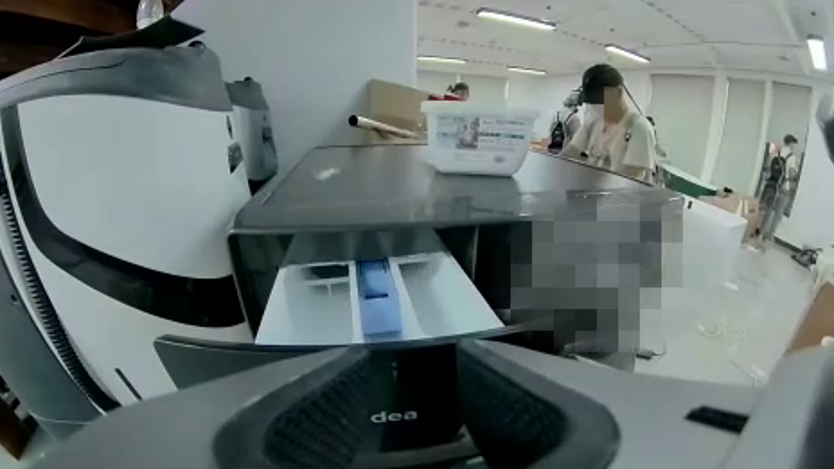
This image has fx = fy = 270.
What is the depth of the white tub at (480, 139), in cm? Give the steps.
Actual size ≈ 14.0 cm
Edges: (428, 135), (529, 141)
Size in pixels = √((529 − 428)² + (141 − 135)²) = 101 px
Depth = focal length × actual size ÷ size in pixels = 270 × 14.0 ÷ 101 = 37.4 cm
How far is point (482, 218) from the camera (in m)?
0.220
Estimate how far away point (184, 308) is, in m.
0.339
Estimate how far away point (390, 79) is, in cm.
151.1
